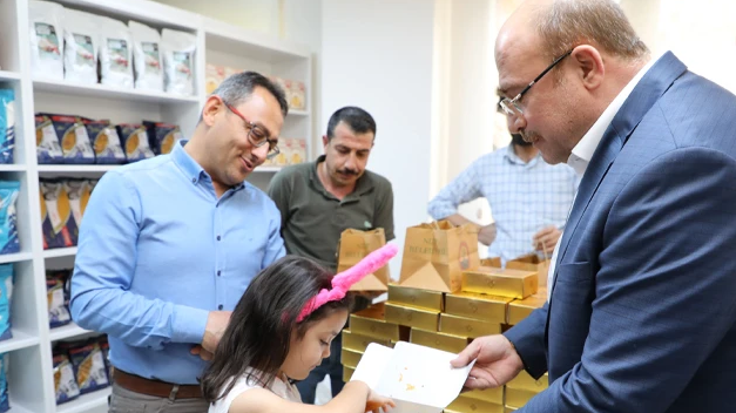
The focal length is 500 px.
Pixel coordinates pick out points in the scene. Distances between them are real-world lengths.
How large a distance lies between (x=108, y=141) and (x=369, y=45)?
66.6 inches

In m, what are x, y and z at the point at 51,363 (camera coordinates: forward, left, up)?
(2.30, 1.46, -0.72)

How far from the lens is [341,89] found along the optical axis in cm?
345

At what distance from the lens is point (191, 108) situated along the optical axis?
9.79 ft

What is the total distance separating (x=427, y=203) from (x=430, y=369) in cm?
197

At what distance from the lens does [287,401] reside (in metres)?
1.08

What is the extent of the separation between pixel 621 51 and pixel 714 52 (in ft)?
7.55

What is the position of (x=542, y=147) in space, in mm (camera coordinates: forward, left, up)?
(995, -347, 117)

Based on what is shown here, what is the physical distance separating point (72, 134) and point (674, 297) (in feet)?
8.88

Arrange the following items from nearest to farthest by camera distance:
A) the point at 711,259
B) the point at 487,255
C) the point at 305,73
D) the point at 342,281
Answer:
1. the point at 711,259
2. the point at 342,281
3. the point at 487,255
4. the point at 305,73

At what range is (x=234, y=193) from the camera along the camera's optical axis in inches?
59.1

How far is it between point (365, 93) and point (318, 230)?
1.34 m

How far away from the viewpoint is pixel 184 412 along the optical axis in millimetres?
1315

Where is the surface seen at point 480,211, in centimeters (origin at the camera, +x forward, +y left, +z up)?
(329, -74, -4)

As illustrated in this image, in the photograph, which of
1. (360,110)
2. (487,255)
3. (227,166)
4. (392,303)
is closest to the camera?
(227,166)

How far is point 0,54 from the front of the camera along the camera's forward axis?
7.40 feet

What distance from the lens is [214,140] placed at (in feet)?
4.73

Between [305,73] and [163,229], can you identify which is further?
[305,73]

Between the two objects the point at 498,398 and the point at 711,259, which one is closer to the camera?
the point at 711,259

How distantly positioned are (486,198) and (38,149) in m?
2.35

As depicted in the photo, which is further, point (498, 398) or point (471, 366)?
point (498, 398)

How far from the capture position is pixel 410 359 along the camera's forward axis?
1.29 metres

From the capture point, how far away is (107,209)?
4.17ft
